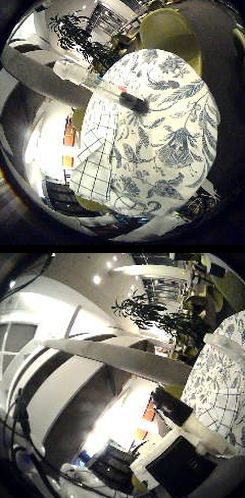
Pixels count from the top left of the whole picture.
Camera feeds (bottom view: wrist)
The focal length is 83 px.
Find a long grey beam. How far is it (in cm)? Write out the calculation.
Location: (108, 354)
Edge pixels: (114, 367), (120, 346)
Span in pixels = sqrt((120 - 114)^2 + (367 - 346)^2) = 22 px
Physical span ≈ 59.0 cm
Distance = focal length * physical span / span in pixels = 83 * 59.0 / 22 = 222.6 cm
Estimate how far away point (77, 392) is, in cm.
168.5
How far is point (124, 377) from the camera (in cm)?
365.0
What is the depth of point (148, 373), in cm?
192.7
